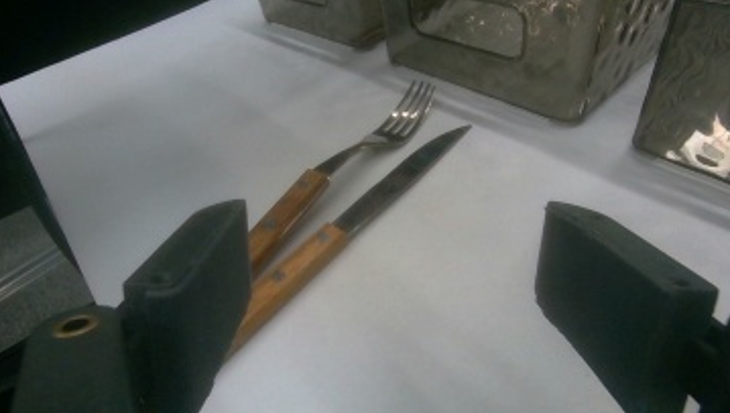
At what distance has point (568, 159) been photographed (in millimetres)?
229

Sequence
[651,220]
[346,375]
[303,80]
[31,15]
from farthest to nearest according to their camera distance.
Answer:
[31,15], [303,80], [651,220], [346,375]

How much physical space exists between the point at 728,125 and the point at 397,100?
17.3cm

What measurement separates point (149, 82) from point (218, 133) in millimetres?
127

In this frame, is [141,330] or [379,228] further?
[379,228]

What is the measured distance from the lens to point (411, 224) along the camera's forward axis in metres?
0.215

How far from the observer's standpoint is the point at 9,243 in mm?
1232

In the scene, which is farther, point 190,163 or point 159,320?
point 190,163

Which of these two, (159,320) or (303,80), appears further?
(303,80)

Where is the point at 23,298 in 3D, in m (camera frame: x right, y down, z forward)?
(-0.860, 0.230, 1.086)

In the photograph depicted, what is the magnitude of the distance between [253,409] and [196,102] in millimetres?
250

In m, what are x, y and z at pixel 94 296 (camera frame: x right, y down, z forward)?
(-0.133, 0.044, 0.213)

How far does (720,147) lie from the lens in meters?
0.191

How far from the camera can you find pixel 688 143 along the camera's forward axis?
200mm

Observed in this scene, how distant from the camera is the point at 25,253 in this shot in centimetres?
119.2

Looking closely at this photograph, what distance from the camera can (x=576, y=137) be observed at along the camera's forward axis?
0.240 meters

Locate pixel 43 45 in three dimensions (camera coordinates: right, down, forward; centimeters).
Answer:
(-75.2, -37.6, 99.9)

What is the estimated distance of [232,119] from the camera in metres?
0.311

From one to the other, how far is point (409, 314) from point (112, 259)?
0.159 meters

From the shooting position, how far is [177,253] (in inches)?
2.98

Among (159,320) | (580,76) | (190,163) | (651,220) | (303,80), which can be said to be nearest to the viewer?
(159,320)

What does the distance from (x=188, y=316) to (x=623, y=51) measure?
259 millimetres

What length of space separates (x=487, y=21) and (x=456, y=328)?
0.167 metres
